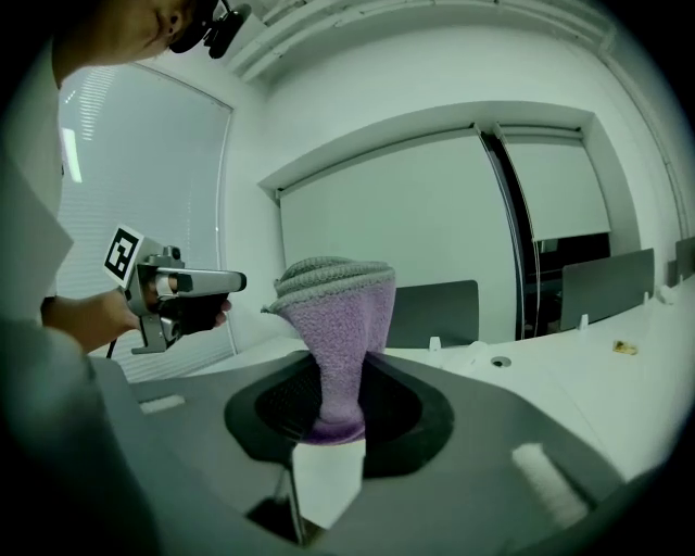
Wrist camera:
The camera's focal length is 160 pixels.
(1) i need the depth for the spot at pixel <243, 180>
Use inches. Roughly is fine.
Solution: The estimated depth of the spot at pixel <243, 180> from the camera is 38 inches.
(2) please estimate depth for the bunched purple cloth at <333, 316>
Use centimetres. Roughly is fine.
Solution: The bunched purple cloth at <333, 316> appears at a camera distance of 9 centimetres.
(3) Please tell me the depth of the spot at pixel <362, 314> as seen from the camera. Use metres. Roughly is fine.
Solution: The distance from the camera to the spot at pixel <362, 314> is 0.09 metres.
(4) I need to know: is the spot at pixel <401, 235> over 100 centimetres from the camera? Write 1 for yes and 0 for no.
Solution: 0
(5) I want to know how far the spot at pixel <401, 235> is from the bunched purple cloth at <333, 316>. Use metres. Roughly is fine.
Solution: The actual distance between the spot at pixel <401, 235> and the bunched purple cloth at <333, 316> is close to 0.81 metres.
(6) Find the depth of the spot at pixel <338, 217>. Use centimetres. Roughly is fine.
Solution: The spot at pixel <338, 217> is at a depth of 96 centimetres.
